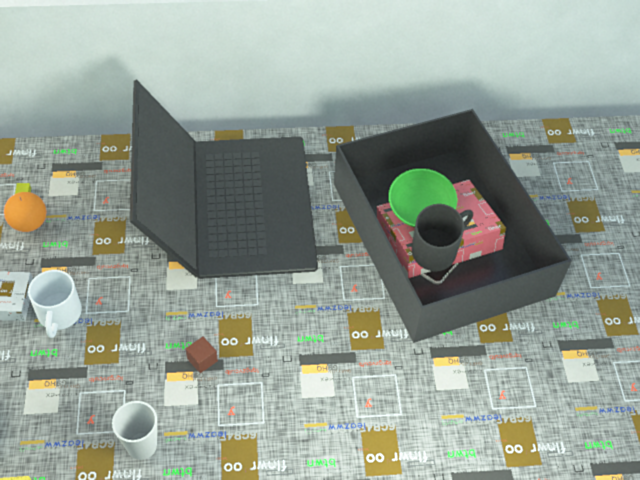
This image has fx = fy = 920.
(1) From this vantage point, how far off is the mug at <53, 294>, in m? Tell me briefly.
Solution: Estimated at 1.72 m.
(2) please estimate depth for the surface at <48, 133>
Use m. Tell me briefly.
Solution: Close to 2.04 m.
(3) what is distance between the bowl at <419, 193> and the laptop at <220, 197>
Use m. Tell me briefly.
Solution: Roughly 0.40 m in a straight line.
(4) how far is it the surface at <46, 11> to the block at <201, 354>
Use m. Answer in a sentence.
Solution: I'd say 0.73 m.
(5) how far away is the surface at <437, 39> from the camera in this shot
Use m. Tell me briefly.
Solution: Approximately 1.91 m.
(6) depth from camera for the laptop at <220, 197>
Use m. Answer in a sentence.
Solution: I'd say 1.86 m.
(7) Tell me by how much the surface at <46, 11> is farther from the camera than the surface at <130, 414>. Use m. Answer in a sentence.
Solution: It's 0.25 m farther away.
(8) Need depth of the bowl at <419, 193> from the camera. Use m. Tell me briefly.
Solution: Estimated at 1.79 m.
